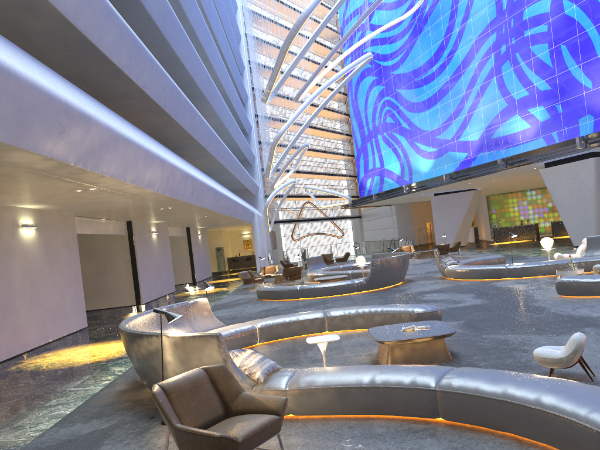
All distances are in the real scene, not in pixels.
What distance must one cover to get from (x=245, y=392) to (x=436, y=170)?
3170 centimetres

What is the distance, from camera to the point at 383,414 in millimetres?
5110

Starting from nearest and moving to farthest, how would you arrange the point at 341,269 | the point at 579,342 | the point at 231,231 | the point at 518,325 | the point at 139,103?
the point at 579,342, the point at 518,325, the point at 139,103, the point at 341,269, the point at 231,231

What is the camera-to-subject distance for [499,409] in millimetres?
4358

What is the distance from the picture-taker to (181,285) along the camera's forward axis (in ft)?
103

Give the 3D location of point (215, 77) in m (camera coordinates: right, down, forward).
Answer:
(-4.89, -9.56, 29.96)

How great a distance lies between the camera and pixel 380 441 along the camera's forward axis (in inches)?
181

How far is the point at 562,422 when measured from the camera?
12.6 ft

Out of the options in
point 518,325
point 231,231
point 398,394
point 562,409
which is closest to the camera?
point 562,409

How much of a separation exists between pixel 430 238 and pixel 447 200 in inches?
517

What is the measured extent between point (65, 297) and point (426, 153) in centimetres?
2697

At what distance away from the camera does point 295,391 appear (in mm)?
5343

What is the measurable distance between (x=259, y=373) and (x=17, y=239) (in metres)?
9.37

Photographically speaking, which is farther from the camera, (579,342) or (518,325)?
(518,325)

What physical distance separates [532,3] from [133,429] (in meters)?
26.9

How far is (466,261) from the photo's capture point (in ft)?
61.6

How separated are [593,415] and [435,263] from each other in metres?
21.6

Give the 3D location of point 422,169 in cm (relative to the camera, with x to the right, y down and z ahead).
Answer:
(851, -513, 3616)

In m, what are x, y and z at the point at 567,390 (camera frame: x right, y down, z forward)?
(2.12, 1.17, 4.11)

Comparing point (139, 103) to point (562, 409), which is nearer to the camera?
point (562, 409)

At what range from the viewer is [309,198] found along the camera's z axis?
56.6 meters

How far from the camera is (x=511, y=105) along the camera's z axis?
88.8ft
